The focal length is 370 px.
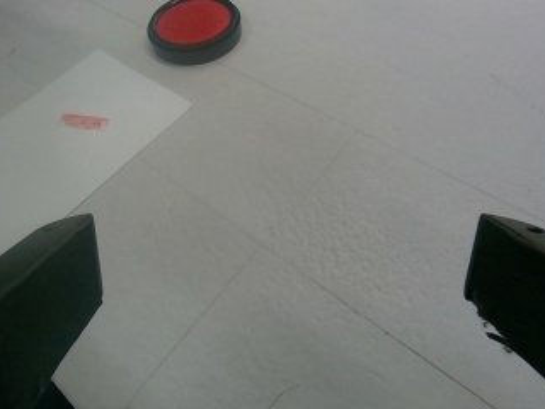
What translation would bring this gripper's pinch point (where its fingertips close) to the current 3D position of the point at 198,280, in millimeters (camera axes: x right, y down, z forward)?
(-37, 31, 66)

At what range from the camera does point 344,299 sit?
17.2 centimetres

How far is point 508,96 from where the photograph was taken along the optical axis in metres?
0.231

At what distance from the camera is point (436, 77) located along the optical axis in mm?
242

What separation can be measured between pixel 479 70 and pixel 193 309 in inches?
8.96

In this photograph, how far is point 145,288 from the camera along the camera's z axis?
17.7 centimetres

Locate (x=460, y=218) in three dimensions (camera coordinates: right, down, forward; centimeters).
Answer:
(9.3, 0.7, 19.1)

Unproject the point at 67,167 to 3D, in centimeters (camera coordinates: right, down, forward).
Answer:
(-12.5, -2.2, 21.6)

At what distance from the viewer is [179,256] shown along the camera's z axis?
185 millimetres

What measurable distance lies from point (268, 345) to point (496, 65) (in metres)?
0.225

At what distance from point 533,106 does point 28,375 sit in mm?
270

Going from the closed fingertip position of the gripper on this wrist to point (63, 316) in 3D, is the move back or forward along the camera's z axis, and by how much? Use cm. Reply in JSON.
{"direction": "back", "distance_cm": 4.2}

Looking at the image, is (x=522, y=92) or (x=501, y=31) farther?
(x=501, y=31)

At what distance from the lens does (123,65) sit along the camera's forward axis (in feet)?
0.859

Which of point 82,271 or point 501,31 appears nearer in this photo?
point 82,271

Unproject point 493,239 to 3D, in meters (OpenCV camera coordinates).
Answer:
(0.049, 0.008, 0.085)

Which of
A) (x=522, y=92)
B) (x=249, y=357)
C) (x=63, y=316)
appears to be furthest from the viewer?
(x=522, y=92)

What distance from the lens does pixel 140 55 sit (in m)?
0.267

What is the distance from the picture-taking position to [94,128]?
0.761 feet

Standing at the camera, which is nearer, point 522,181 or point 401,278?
point 401,278

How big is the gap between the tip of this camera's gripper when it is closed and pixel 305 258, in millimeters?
74

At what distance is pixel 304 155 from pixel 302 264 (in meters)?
0.066

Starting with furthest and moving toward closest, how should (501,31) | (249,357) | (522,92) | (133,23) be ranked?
(133,23) → (501,31) → (522,92) → (249,357)

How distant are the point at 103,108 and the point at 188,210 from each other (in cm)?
10.5

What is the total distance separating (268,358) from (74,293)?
0.105 metres

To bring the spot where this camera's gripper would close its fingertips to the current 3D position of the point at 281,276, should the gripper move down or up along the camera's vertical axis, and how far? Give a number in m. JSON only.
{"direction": "down", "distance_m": 0.028}

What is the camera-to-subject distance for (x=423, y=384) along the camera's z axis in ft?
0.503
